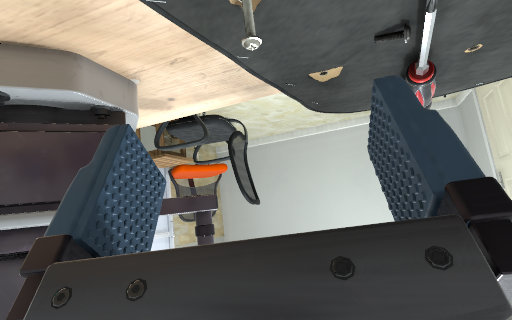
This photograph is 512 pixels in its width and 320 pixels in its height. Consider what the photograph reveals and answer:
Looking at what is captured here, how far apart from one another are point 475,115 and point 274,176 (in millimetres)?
2339

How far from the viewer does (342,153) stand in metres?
3.926

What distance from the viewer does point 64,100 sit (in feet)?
1.094

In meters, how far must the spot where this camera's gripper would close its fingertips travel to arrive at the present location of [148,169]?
0.048

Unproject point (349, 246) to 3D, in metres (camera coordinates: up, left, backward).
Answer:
(-0.018, -0.019, -0.063)

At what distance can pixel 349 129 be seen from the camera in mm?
3934

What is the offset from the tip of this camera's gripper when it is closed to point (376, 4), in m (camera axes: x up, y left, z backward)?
(0.095, -0.082, -0.077)

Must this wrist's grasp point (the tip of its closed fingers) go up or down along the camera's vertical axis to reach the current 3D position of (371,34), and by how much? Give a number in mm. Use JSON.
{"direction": "up", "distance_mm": 90}

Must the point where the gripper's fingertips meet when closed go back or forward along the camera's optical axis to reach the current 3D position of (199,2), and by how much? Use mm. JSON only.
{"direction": "forward", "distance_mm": 55}

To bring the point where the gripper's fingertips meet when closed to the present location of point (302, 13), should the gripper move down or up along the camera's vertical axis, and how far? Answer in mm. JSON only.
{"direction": "up", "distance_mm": 89}

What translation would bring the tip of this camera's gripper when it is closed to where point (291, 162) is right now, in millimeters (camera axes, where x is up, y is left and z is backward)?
(-43, -477, -4011)

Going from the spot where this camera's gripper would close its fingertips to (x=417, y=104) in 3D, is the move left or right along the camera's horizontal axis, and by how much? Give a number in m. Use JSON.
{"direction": "right", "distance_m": 0.051}

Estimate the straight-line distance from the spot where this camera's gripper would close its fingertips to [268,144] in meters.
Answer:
4.168

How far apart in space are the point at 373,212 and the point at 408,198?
3915mm

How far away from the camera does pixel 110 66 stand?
0.363 meters

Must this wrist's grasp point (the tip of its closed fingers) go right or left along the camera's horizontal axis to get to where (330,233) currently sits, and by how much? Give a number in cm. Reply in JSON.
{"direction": "right", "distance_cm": 1.6}

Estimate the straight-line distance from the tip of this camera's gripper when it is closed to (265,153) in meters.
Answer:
4.160

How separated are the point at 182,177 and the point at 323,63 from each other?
3144mm

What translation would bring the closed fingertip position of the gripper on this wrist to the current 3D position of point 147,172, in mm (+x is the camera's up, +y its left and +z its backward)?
(-15, 46, -1)

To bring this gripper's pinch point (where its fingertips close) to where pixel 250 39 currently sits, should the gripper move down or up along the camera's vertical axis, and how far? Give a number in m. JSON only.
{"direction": "up", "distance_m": 0.060}
